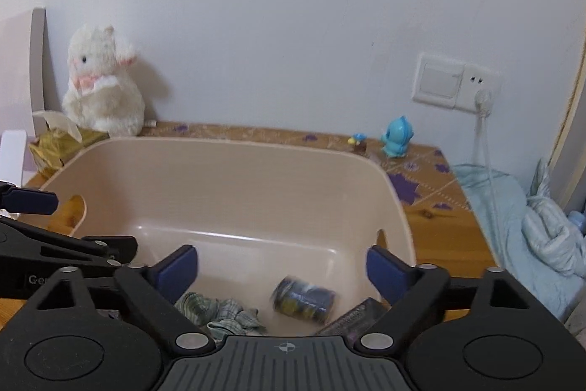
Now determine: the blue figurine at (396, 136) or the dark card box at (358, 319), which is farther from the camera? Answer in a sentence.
In this photo, of the blue figurine at (396, 136) and the dark card box at (358, 319), the more distant one is the blue figurine.
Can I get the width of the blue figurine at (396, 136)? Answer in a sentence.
The real width of the blue figurine at (396, 136) is roughly 1.8 inches.
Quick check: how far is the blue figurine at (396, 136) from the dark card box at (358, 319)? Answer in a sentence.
The segment joining the blue figurine at (396, 136) and the dark card box at (358, 319) has a length of 15.7 inches.
